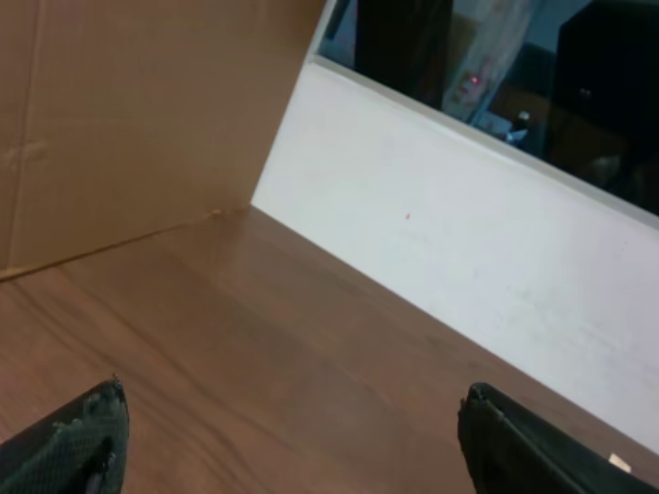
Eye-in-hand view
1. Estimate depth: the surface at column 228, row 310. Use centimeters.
71.4 cm
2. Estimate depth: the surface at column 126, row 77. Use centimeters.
57.8 cm
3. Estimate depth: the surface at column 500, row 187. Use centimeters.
88.4 cm
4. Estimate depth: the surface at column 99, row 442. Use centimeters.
7.9 cm
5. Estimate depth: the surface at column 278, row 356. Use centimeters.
67.1 cm
